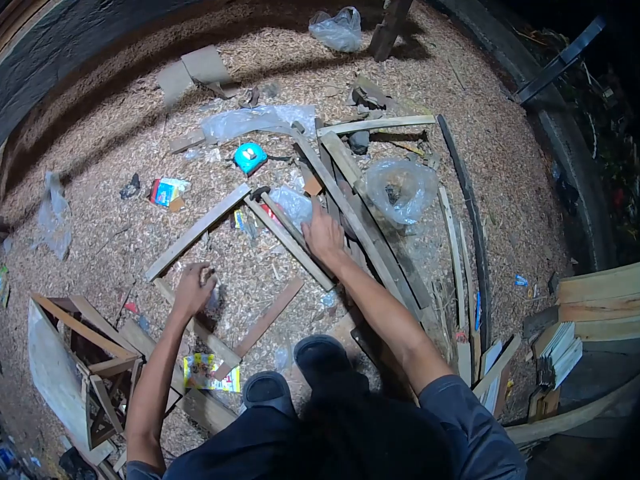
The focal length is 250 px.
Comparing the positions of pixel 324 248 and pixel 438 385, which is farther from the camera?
pixel 324 248

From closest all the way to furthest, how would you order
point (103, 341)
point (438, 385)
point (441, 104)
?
1. point (438, 385)
2. point (103, 341)
3. point (441, 104)

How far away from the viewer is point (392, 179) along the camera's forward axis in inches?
26.39

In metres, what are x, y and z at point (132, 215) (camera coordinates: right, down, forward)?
(-0.510, -0.070, 0.529)

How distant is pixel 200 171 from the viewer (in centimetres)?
59.3

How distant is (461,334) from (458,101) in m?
0.856

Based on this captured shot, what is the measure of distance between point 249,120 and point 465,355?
0.948 metres

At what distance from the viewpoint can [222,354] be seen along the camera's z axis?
50.5 centimetres

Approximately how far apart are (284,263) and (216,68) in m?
0.629

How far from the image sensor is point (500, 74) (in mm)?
1028

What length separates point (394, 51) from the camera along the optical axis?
2.440 feet

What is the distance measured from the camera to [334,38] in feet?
2.050

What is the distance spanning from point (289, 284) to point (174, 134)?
0.555 meters

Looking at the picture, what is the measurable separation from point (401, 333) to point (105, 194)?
83.2 cm

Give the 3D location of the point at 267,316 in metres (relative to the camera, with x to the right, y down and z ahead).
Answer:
(-0.126, 0.188, 0.571)

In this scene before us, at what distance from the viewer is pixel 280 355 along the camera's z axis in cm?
55.8

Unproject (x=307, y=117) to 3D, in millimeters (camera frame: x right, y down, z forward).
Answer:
(-30, -360, 664)

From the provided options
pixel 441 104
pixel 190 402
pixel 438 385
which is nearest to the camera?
pixel 438 385

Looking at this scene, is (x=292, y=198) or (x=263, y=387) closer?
(x=263, y=387)

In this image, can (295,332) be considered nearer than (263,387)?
No

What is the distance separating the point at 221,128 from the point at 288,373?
698 mm

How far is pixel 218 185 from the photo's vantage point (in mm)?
598

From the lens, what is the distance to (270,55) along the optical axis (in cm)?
62.6
